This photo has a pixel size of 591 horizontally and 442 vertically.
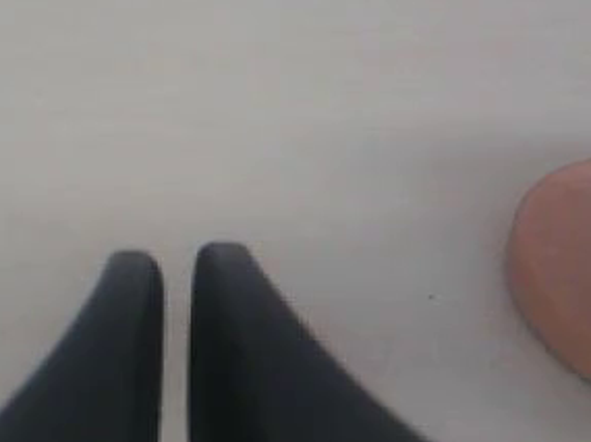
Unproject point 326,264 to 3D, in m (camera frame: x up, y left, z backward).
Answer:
(-0.016, -0.011, -0.389)

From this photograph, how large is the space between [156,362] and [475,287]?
30.7cm

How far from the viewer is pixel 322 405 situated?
0.275 ft

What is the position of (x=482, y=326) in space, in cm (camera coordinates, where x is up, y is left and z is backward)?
(-3.5, -6.3, -37.0)

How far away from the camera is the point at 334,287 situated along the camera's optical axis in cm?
38.0

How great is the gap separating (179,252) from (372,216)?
0.079m

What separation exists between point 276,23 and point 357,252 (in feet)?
0.596

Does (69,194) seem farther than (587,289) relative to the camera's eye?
Yes

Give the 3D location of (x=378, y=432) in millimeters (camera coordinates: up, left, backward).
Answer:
(-16, -6, -81)

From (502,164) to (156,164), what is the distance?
14.7 cm

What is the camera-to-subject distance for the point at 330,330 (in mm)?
363

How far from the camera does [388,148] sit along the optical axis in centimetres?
45.1

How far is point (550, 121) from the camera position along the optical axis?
1.560 feet

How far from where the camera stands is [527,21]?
1.802ft

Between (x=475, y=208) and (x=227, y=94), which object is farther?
(x=227, y=94)

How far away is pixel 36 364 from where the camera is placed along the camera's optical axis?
340 mm

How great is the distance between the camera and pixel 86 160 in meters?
0.427

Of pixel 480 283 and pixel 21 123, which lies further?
pixel 21 123

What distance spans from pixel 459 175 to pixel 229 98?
4.35 inches

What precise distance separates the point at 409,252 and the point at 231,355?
311 mm

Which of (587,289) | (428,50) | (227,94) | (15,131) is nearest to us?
(587,289)

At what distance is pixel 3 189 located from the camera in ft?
1.340

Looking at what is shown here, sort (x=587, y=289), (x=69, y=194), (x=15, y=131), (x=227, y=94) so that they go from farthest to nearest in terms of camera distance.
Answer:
(x=227, y=94) > (x=15, y=131) > (x=69, y=194) > (x=587, y=289)
